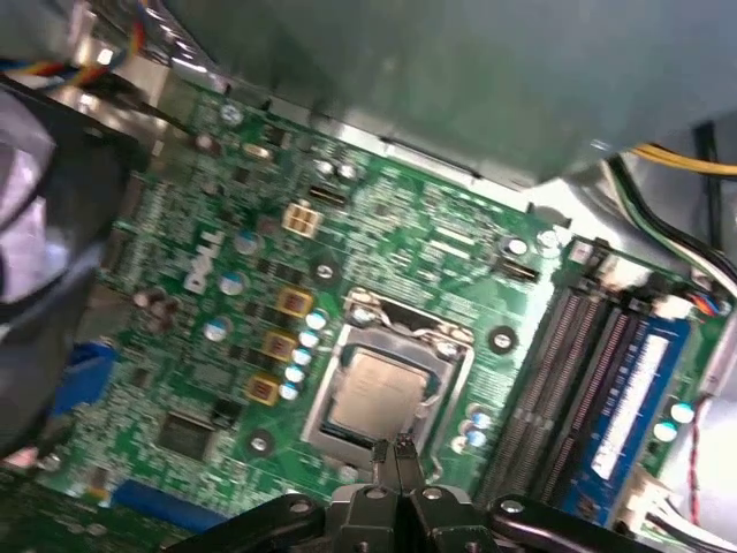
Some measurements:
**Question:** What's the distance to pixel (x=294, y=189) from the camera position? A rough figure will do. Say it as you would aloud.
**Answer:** Eighteen centimetres.

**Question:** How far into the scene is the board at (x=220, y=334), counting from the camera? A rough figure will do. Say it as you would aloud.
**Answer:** Eighteen centimetres.

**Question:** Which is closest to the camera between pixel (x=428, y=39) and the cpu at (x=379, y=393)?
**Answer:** Pixel (x=428, y=39).

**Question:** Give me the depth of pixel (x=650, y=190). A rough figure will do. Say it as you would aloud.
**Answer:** Nineteen centimetres.

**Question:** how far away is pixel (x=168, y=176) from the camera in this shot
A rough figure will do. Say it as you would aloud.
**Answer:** Seventeen centimetres.

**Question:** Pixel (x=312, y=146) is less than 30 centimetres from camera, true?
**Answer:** Yes.

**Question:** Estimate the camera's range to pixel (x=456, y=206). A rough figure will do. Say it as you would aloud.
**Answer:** Eighteen centimetres.

